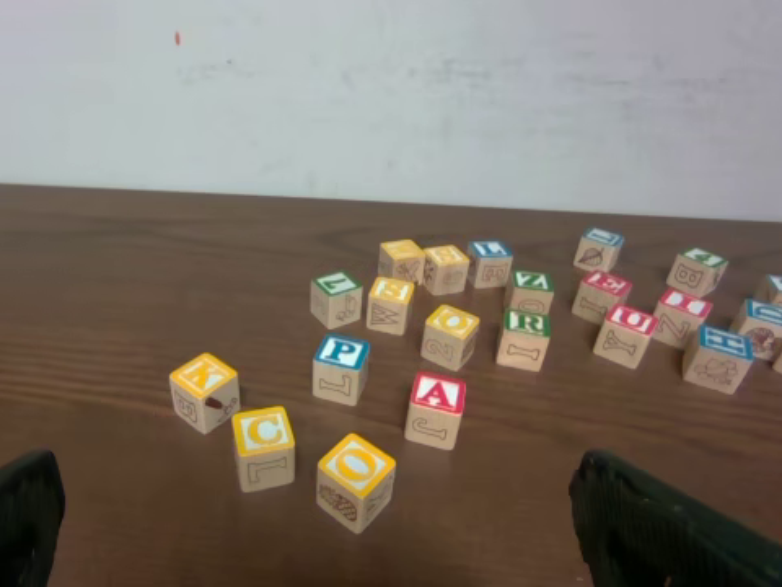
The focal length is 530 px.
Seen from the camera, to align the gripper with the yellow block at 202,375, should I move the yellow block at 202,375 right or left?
right
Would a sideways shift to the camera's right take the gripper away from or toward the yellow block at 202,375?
away from
